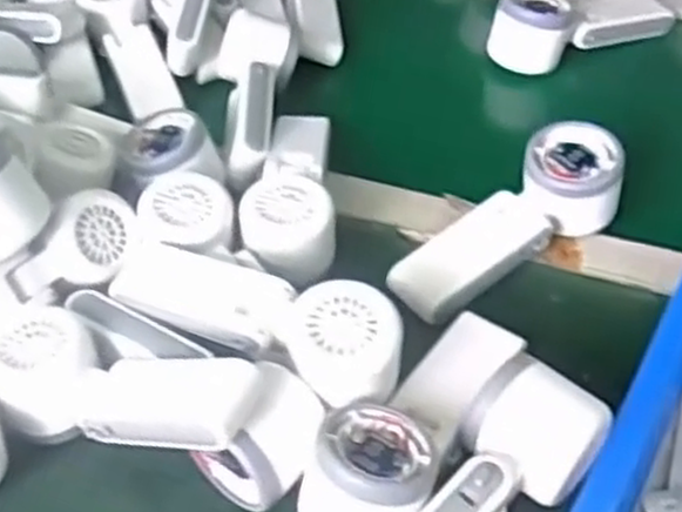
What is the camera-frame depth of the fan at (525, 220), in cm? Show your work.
Edges: (421, 319), (615, 136)
True size across the line of sight: about 16.7 cm
Size in pixels = sqrt((615 - 421)^2 + (319 - 136)^2) = 267 px
Focal length: about 890 px
Distance from the camera = focal length * true size / size in pixels = 890 * 16.7 / 267 = 55.7 cm
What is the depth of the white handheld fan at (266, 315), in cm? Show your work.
Edges: (133, 250), (397, 381)
True size across the line of sight: about 15.9 cm
Size in pixels = sqrt((397 - 133)^2 + (381 - 250)^2) = 295 px
Distance from the camera = focal length * true size / size in pixels = 890 * 15.9 / 295 = 48.0 cm
